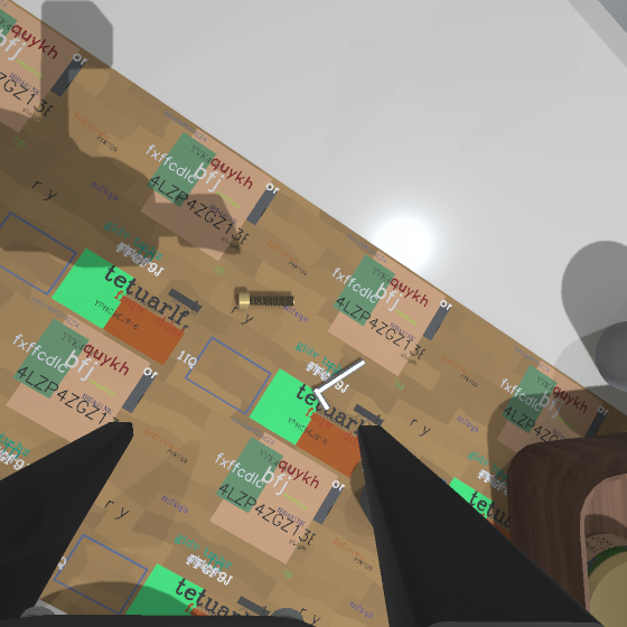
* **pre-approach TCP alignment for the can seen at (x=607, y=578):** Right 0.22 meters; down 0.18 meters
* **fingertip-to-hex key seen at (x=334, y=381) distance:** 0.17 meters
* **alignment offset from the gripper axis to pixel (x=159, y=467):** Left 0.08 meters; down 0.10 meters
* **the bolt seen at (x=263, y=300) distance from viewpoint:** 0.31 meters
* **pixel (x=268, y=15) from gripper fingertips:** 0.31 meters
* **pixel (x=450, y=148) fingertip range:** 0.28 meters
